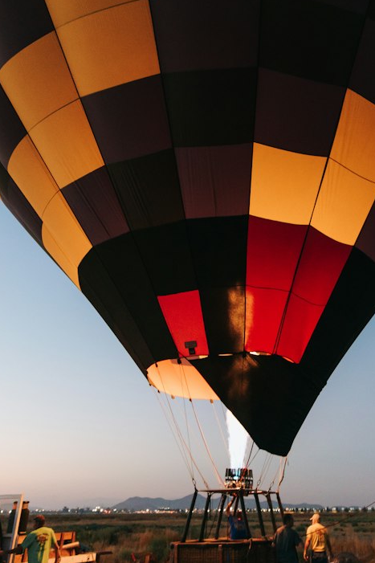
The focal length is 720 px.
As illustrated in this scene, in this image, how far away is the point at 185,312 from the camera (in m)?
7.82

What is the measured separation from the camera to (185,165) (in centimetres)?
746

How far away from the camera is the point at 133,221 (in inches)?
305

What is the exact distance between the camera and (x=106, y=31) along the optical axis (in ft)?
23.9

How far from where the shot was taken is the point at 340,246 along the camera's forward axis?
771 cm

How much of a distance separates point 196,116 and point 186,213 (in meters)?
1.02

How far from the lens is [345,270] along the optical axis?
7.79 meters

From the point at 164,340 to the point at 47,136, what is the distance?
2.59m

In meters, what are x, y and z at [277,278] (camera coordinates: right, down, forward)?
(0.96, -0.05, 7.65)

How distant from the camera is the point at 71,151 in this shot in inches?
312

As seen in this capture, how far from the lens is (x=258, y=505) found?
28.9 feet

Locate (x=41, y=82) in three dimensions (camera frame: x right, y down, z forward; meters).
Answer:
(-1.60, -2.19, 7.83)

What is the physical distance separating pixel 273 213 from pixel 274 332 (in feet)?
4.21

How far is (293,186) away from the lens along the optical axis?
24.6ft

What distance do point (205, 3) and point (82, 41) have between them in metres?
1.38

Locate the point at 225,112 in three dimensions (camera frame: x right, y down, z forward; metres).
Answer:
(0.39, -1.75, 7.28)

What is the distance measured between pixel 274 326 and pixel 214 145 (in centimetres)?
203

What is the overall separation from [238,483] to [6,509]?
4516 millimetres
